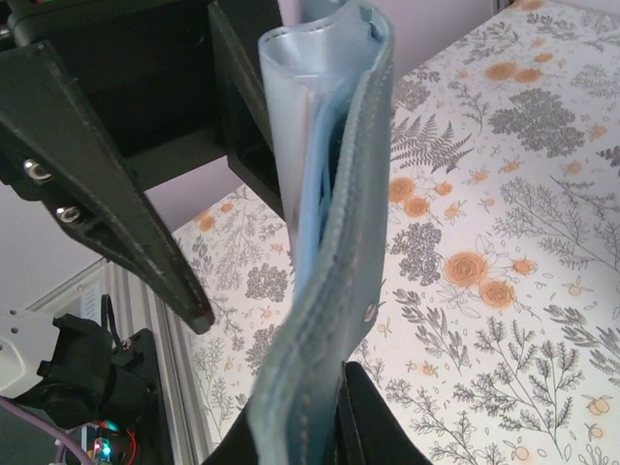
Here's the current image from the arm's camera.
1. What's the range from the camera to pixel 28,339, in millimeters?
364 mm.
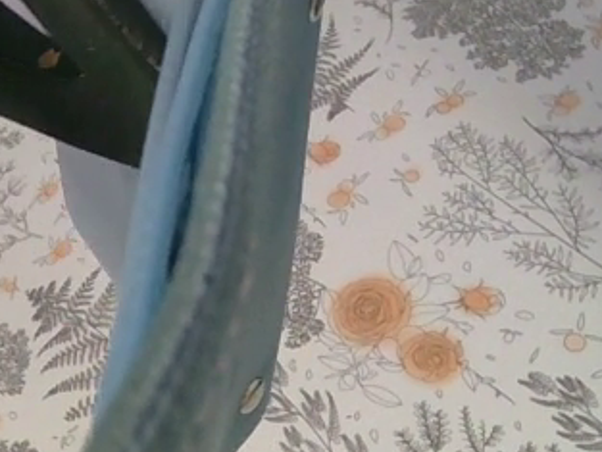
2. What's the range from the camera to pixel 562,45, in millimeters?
520 mm.
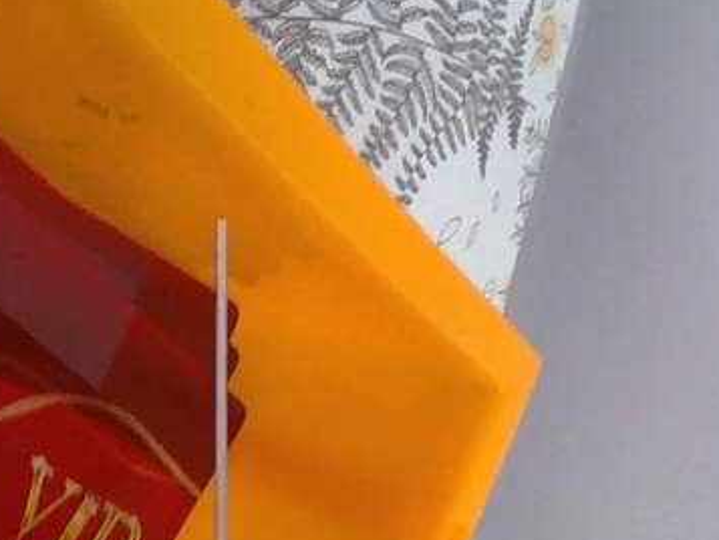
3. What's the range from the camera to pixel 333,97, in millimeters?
217 mm.
